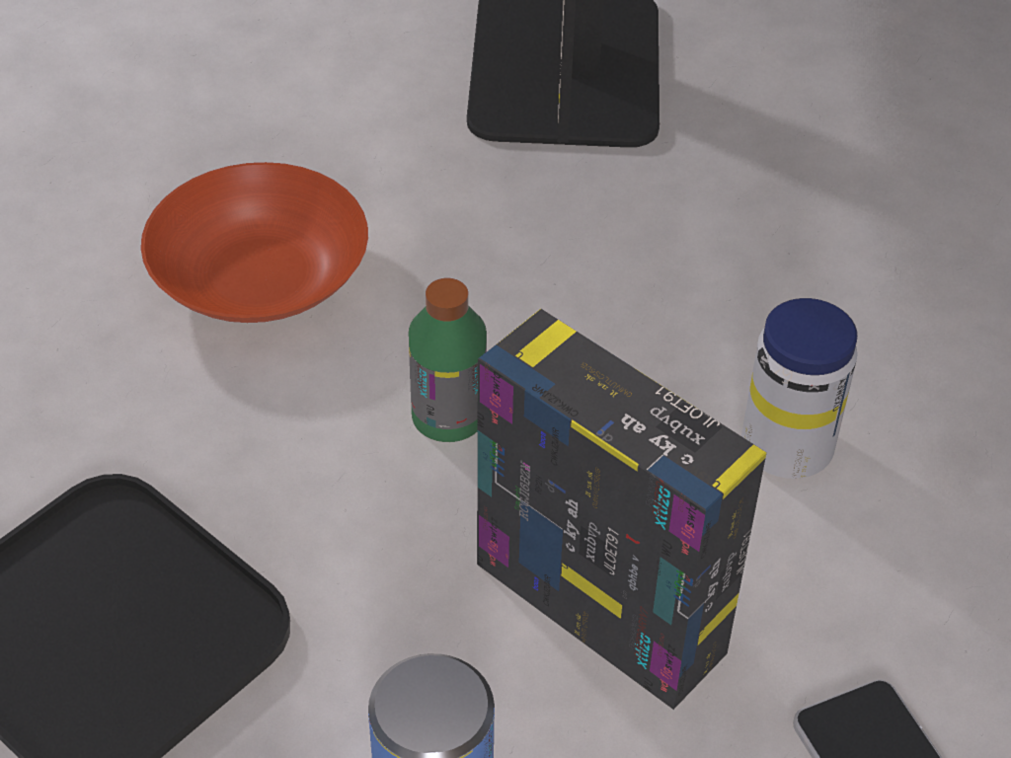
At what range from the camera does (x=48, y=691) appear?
3.763 feet

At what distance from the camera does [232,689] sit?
114.3 centimetres

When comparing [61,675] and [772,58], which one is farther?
[772,58]

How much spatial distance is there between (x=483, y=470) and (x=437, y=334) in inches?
5.13

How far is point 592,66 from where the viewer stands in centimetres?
156.4

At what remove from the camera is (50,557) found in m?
1.220

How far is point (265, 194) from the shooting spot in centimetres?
144.8

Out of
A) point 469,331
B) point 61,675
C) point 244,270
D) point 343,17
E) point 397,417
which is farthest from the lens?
point 343,17

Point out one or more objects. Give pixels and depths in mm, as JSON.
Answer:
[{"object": "jar", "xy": [801, 386], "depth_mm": 1200}, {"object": "box", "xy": [612, 504], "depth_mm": 1055}]

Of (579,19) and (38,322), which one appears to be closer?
(38,322)

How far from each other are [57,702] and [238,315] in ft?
1.084

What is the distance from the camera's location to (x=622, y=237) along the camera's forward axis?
4.760 ft

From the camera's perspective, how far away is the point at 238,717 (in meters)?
1.140

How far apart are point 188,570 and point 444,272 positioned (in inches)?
13.62

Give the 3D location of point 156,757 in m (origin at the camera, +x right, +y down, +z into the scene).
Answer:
(-0.222, 0.241, 1.113)

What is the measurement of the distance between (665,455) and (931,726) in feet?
0.948

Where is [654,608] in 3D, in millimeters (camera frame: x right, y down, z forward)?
(93, 143, 1090)

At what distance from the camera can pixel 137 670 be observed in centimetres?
115.9
